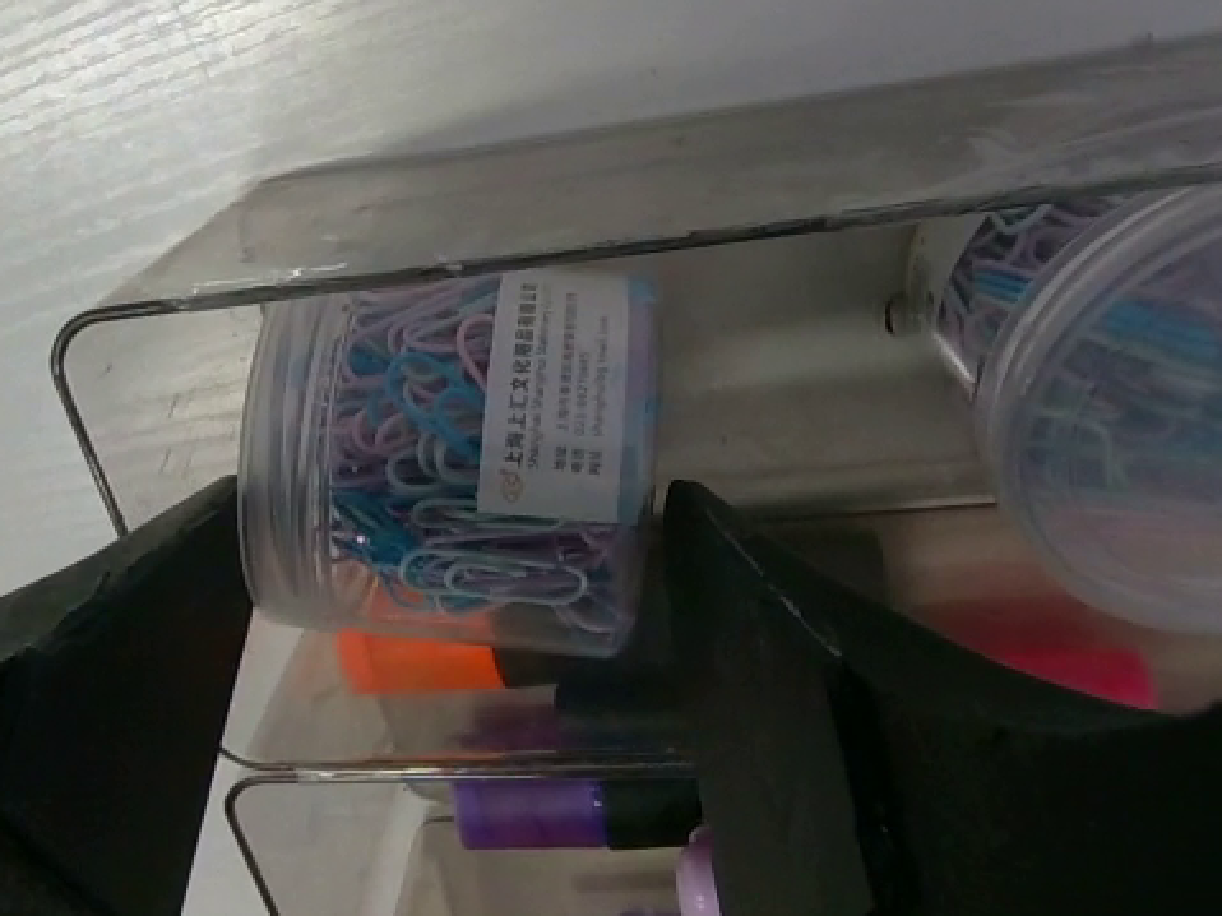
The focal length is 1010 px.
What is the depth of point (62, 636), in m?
0.086
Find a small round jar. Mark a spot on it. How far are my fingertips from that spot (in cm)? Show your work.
Where the fingertips would meet: pixel (459, 502), depth ≈ 14.9 cm
Small round jar: pixel (450, 435), depth ≈ 12.6 cm
Ahead = object depth − fingertip depth = 12.6 − 14.9 = -2.3 cm
Right of the fingertips ≈ 0.0 cm
Down from the fingertips ≈ -1.1 cm
Total distance = √(ahead² + right² + down²) = √((-2.3)² + 0.0² + (-1.1)²) = 2.5 cm
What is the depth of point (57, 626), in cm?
8.8
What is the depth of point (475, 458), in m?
0.126
